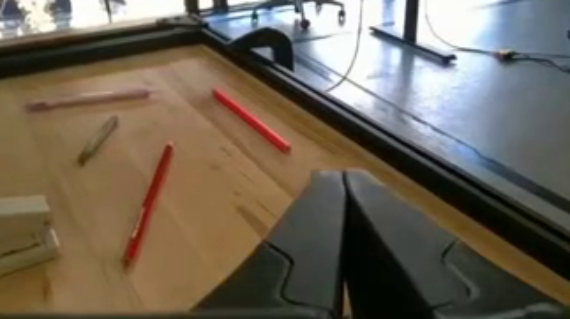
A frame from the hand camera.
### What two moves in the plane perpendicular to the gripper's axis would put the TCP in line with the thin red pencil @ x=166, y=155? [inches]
left 4.8 in / down 6.7 in

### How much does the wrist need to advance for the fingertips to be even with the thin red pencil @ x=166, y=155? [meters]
about 0.357 m

